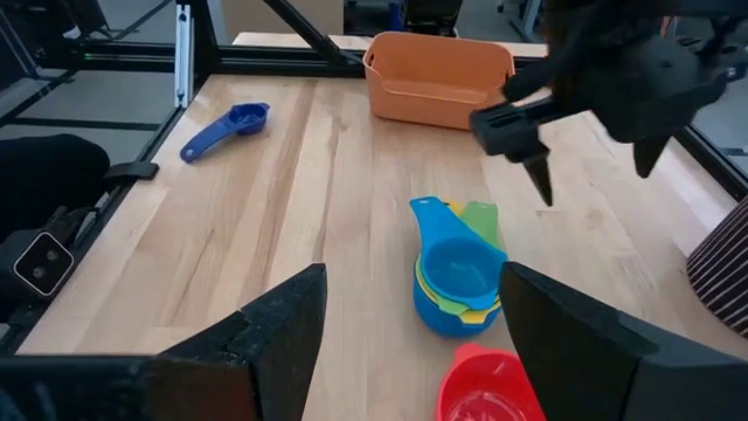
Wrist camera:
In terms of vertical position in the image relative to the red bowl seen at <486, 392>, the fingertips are further up.
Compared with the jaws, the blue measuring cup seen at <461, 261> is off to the right.
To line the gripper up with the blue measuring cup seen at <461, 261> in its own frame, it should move 6 centimeters right and 10 centimeters down.
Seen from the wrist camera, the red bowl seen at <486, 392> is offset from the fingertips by 7 centimeters right.
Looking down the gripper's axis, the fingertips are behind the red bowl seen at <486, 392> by 12 centimeters.
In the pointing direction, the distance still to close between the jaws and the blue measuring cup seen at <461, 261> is 19 centimeters.
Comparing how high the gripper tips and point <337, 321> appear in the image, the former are higher.
